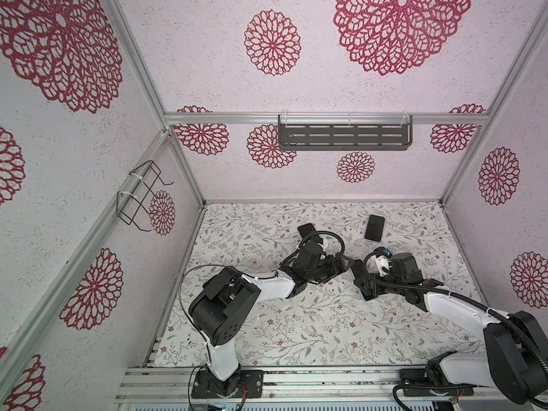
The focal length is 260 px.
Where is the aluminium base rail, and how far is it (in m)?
(137, 383), 0.773 m
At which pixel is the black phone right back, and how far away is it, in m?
(374, 230), 1.142 m
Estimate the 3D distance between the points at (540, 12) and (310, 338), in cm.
116.8
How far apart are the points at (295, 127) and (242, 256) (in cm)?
54.2
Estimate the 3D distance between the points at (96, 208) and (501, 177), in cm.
127.1
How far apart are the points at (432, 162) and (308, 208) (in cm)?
58.4
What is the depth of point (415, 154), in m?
1.092
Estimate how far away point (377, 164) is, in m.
1.132
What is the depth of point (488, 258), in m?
0.995
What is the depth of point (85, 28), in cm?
63.4
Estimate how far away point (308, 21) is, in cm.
73.6
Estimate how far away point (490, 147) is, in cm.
97.5
